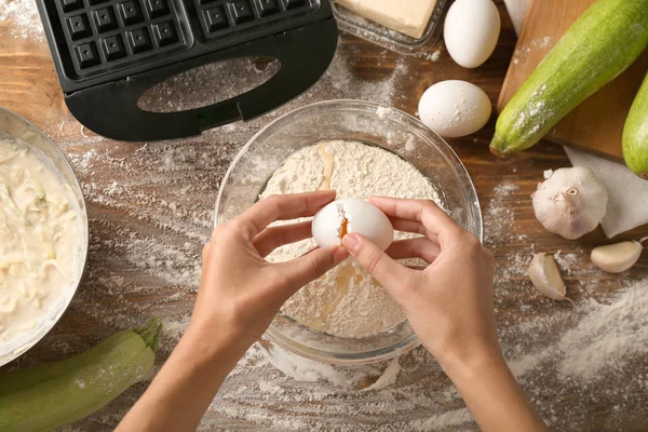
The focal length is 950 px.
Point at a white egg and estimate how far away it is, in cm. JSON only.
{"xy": [354, 223], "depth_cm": 67.2}
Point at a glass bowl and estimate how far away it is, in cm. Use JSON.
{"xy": [362, 131], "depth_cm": 78.7}
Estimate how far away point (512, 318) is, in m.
0.78
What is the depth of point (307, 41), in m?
0.73
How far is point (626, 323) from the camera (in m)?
0.78
